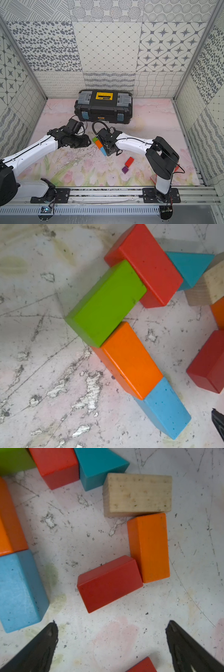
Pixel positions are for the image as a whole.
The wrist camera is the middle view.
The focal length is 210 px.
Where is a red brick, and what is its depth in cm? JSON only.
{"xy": [146, 261], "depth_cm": 16.5}
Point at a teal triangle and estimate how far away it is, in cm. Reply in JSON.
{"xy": [190, 267], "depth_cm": 18.1}
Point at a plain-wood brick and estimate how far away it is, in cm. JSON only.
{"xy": [220, 274], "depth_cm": 19.5}
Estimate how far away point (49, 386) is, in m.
0.18
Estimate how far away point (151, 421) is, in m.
0.22
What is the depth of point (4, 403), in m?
0.17
